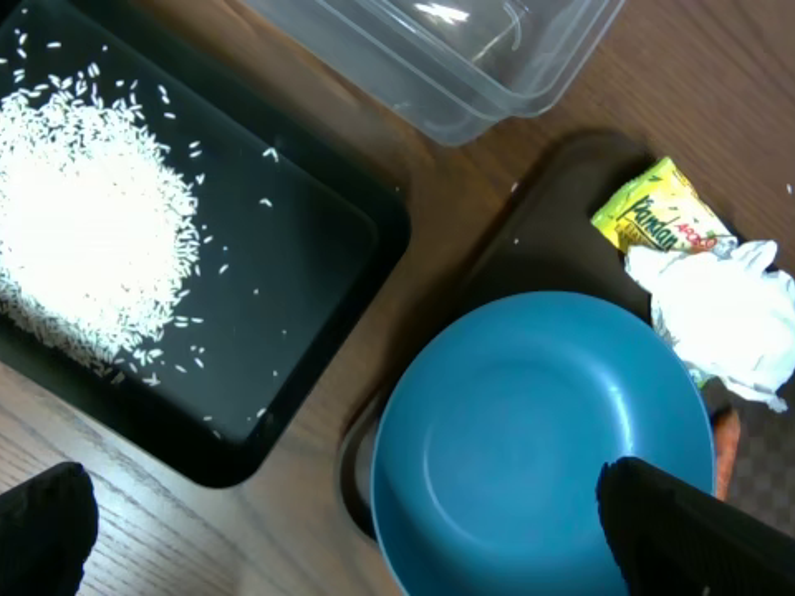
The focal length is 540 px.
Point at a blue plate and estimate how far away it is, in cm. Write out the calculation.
Pixel: (547, 389)
Opposite edges: (376, 444), (711, 444)
Apparent size = 711 − 376 = 335 px
Real size ≈ 19.6 cm
Distance from the camera = focal length × real size ÷ apparent size = 540 × 19.6 ÷ 335 = 31.6 cm
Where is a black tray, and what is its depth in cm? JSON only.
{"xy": [308, 250], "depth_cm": 32.5}
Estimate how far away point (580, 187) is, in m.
0.35
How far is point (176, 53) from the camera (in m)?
0.31
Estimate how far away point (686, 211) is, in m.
0.33
